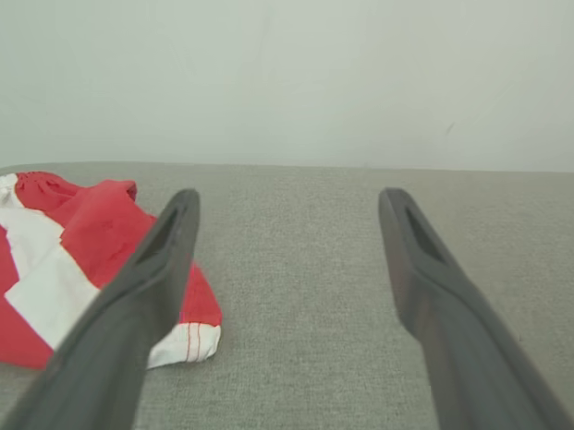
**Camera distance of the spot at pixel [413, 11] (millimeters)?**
Roughly 556 millimeters

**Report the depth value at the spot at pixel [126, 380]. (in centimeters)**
Roughly 7.1 centimeters

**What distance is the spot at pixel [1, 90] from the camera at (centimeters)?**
Roughly 58.8 centimeters

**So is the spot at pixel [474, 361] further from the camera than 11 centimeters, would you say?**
Nope

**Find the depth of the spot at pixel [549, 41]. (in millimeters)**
Roughly 581 millimeters

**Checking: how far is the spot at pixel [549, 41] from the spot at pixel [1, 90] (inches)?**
Roughly 29.6 inches

